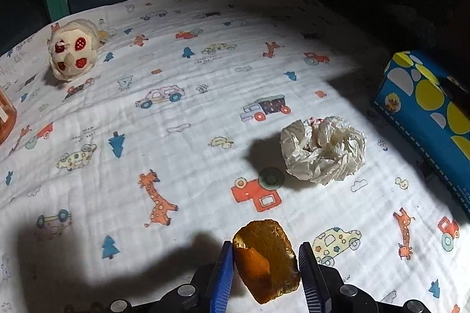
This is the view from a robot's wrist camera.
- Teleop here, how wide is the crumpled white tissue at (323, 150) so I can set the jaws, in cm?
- Just about 6.2 centimetres.
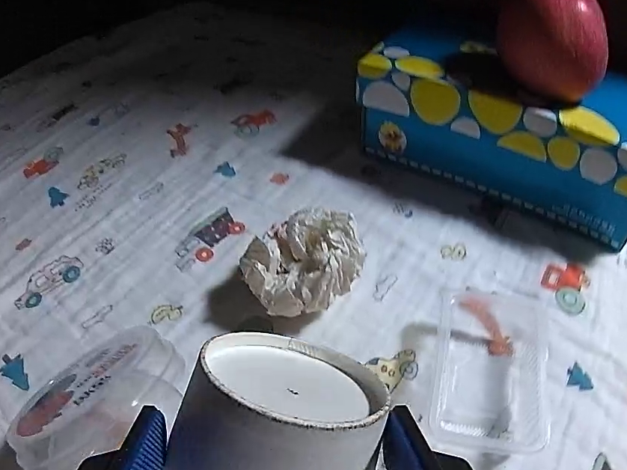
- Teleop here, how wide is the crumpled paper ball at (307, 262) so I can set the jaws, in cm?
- Just about 6.2 centimetres.
